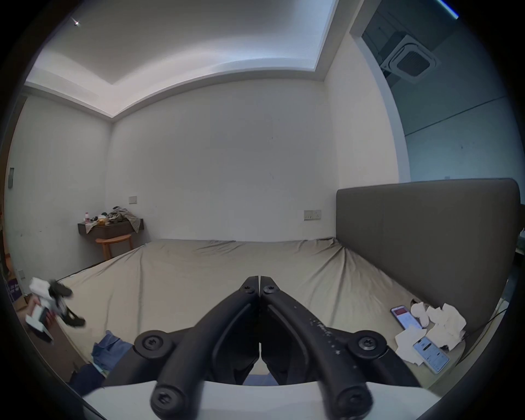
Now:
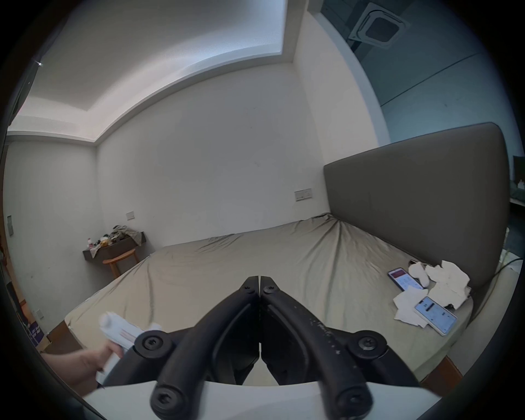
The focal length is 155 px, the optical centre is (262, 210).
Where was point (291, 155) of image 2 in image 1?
[308, 173]
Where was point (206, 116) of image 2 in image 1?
[230, 117]
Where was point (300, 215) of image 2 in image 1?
[306, 235]
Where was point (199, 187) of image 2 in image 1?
[209, 187]
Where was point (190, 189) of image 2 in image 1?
[199, 187]
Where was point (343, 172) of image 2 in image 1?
[358, 200]
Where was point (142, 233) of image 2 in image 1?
[141, 220]
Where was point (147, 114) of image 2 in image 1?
[171, 102]
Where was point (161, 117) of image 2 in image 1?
[184, 109]
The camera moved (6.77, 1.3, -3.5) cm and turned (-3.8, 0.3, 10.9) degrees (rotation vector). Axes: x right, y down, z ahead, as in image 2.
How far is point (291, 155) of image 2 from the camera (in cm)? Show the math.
Same point in image 1: (308, 173)
Lens distortion: small
Without the rotation = (308, 173) rotated by (3.8, -0.3, -10.9) degrees = (299, 154)
Parallax in x = 299 − 291 = 8 px, too small to triangulate
Estimated depth ≈ 148.5 cm
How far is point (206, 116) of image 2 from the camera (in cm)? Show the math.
Same point in image 1: (230, 117)
Lens distortion: too large to triangulate
Estimated depth ≈ 142.8 cm
